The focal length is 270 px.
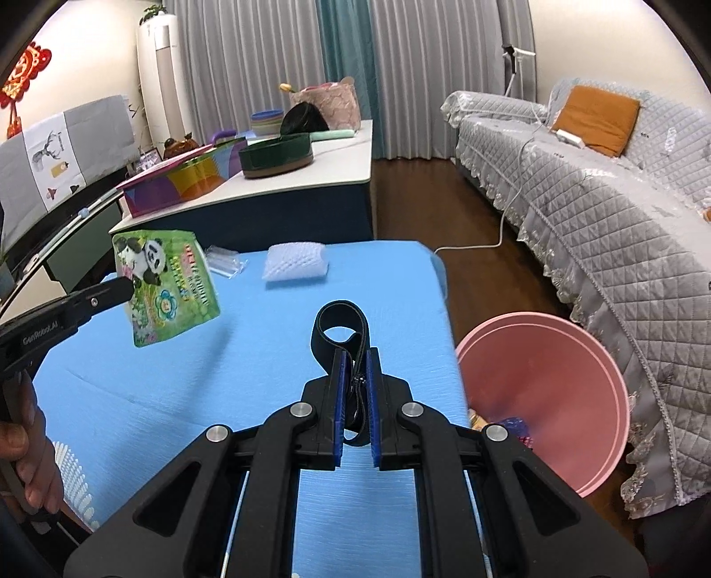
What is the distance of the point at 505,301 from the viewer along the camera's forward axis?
71.4 cm

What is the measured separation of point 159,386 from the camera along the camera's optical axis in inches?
9.36

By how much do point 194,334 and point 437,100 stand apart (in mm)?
2181

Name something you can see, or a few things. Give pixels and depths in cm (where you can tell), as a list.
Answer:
- grey sofa (600, 231)
- pink bin (547, 400): 32.7 cm
- black looped strap (340, 329)
- green panda pouch (167, 285): 19.4 cm
- blue table (178, 400): 22.4 cm

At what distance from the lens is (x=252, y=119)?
0.75 meters

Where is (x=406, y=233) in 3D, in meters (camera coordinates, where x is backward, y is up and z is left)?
(-1.061, 0.233, -0.203)

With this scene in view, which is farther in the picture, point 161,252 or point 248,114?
point 248,114

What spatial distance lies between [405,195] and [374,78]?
1.10 meters

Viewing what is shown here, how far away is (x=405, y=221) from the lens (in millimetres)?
1143

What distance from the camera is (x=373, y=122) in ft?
5.88

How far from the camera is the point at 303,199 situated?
377mm

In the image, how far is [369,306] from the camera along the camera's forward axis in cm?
30.6

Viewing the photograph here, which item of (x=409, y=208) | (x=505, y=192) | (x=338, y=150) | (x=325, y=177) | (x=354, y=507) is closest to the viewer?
(x=354, y=507)

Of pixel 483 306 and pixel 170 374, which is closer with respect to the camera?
pixel 170 374

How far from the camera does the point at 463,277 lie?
2.687 ft

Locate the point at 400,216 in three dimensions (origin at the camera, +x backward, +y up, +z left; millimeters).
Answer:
(-1189, 341, -203)

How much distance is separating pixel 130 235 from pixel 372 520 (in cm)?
27.8

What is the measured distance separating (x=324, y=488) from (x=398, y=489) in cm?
5.4
